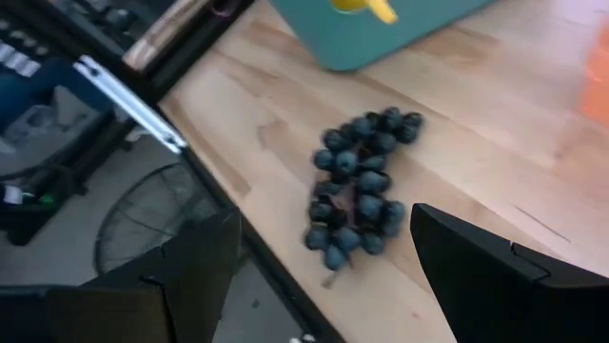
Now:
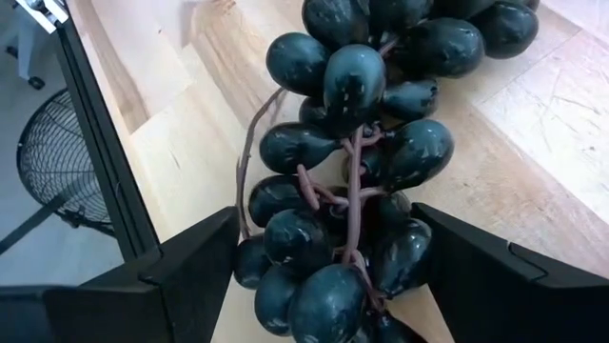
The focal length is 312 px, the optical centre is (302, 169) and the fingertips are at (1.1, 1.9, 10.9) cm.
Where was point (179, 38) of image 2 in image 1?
[259, 146]
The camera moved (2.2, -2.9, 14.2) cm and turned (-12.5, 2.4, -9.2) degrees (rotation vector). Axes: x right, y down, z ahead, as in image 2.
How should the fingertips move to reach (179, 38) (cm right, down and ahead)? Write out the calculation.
Match in image 1: (259, 146)
Lens distortion: small
Corrected for the turn = (259, 146) rotated by (12.5, -2.4, 9.2) degrees = (254, 67)
Parallax in x = 254 - 179 = 75 px
Pixels from centre = 254 - 302 = -48 px
Depth = (focal length × move right - pixels from centre × move ahead) / parallax = (312 × 2.2 - (-48) × 14.2) / 75 = (686.4 - (-681.6)) / 75 = 1368 / 75 = 18.2 cm
Right of the camera = (x - centre x) × depth / focal length = (179 - 302) × 18.2 / 312 = -7.2 cm
Down from the camera = (y - centre y) × depth / focal length = (38 - 169) × 18.2 / 312 = -7.6 cm
Offset = (right, down, depth) - fingertips = (-7.2, -7.6, 18.2) - (1.1, 1.9, 10.9) = (-8.3, -9.5, 7.3) cm
Would closing now pinch that exact spot? no
